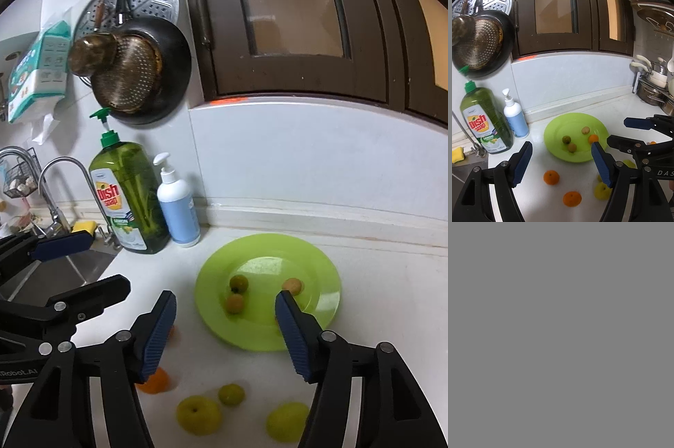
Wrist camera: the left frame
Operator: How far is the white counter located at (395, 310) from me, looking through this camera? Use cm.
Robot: Around 22.9 cm
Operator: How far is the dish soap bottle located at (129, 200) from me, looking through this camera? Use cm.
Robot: Around 34.1 cm
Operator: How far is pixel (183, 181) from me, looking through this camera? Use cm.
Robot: Around 36.4 cm
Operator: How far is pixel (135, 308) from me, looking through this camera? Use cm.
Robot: Around 31.1 cm
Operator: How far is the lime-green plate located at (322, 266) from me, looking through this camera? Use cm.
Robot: Around 31.1 cm
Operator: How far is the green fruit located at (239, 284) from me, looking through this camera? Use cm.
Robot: Around 29.8 cm
